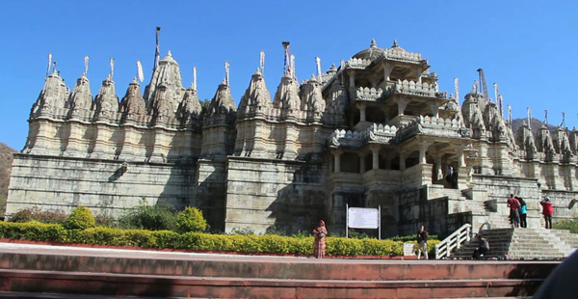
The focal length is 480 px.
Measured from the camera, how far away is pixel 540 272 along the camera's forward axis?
10.3 meters

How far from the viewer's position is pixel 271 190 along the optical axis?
109ft

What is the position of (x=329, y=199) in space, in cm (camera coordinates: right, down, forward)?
(282, 341, 3312)

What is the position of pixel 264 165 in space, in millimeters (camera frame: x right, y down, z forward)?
(-1712, 1108, 33531)

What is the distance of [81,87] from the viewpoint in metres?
39.5

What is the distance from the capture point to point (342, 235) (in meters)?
30.4

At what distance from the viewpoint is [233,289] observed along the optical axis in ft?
27.5

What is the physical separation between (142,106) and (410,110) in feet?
71.0

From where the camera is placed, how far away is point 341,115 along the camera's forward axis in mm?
36781

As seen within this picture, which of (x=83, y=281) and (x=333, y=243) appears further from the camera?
(x=333, y=243)

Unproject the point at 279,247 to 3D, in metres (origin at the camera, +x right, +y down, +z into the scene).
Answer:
(-0.44, 4.66, 22.94)

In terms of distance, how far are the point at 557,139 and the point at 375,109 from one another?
1078 inches

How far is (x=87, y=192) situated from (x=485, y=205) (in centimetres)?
2712

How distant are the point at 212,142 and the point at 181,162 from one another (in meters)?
2.87

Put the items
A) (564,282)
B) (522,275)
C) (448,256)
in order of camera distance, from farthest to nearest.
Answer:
1. (448,256)
2. (522,275)
3. (564,282)

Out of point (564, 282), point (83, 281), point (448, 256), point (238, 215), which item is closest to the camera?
point (564, 282)

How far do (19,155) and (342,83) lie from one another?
24.9 meters

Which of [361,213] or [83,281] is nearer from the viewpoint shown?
[83,281]

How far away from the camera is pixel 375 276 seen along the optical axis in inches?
364

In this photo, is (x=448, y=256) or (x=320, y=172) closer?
(x=448, y=256)

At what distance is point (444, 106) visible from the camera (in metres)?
37.9

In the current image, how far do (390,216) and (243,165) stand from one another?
10.5 m

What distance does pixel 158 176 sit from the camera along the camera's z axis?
3622cm
